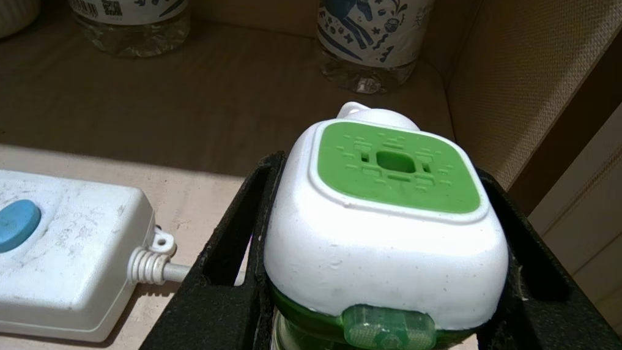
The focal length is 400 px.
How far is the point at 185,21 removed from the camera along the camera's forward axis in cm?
26.4

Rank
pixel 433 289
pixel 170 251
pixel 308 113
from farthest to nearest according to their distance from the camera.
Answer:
pixel 308 113 → pixel 170 251 → pixel 433 289

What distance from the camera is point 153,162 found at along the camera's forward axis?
198 millimetres

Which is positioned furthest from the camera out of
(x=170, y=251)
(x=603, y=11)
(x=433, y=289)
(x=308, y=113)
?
(x=308, y=113)

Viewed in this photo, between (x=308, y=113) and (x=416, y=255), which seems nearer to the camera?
(x=416, y=255)

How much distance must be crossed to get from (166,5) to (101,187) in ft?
0.455

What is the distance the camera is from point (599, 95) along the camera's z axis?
0.412 ft

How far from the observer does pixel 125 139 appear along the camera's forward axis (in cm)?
20.7

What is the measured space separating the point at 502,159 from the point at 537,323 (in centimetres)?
12.0

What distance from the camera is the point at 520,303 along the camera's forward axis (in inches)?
2.76

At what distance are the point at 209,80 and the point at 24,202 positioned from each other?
133 mm

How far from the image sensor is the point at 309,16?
28.2 cm

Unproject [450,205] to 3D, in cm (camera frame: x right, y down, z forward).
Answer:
(2.8, 0.6, 7.7)

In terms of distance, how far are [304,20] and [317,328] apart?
25.1cm

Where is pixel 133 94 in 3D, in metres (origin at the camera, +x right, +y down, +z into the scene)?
(-0.100, -0.045, 0.233)

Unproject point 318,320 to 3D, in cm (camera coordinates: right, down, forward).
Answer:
(0.1, 2.7, 7.3)

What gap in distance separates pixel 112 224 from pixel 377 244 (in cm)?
10.7

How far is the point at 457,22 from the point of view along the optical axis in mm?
253

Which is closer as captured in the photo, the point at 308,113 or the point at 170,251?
the point at 170,251

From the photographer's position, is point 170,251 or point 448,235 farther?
point 170,251

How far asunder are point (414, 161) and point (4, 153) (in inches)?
7.70

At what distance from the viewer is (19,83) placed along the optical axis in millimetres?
231

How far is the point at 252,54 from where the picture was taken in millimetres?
274
